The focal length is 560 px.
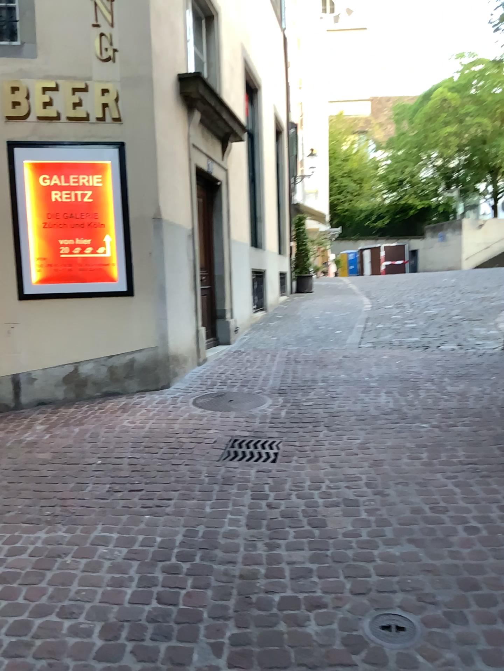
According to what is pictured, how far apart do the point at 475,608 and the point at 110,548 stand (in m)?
1.54

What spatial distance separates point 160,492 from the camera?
3160 mm

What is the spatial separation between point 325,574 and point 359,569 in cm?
15

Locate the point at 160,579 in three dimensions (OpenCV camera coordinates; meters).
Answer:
(-0.37, 1.03, 2.29)

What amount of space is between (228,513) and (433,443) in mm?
1603

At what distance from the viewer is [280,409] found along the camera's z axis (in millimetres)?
4844

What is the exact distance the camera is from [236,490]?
10.5ft

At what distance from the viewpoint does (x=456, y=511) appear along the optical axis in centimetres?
278

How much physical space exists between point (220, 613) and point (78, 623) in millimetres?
510

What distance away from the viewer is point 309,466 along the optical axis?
3.52m

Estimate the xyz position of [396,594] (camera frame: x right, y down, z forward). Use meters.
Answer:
(0.56, 1.02, 2.14)

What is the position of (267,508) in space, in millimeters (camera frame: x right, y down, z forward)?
(89, 949, 2941)

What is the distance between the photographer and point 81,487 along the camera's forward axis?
324 centimetres

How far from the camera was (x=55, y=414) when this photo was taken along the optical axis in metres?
4.98

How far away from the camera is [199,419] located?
4680mm

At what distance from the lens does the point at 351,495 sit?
3.05 metres

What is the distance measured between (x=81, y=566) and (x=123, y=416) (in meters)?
2.47
